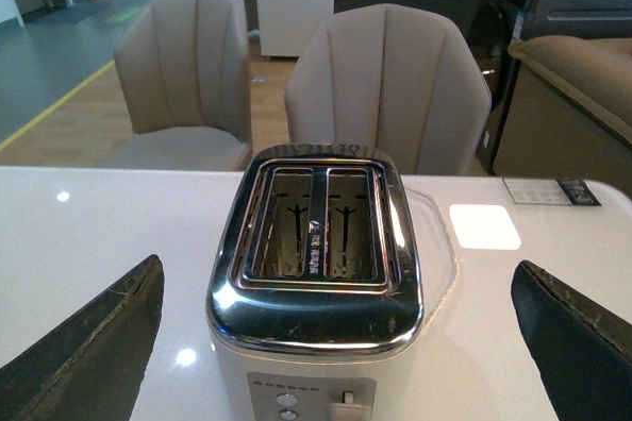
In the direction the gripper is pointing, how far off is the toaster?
12.6cm.
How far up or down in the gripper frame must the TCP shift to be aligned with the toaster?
Down by 14.2cm.
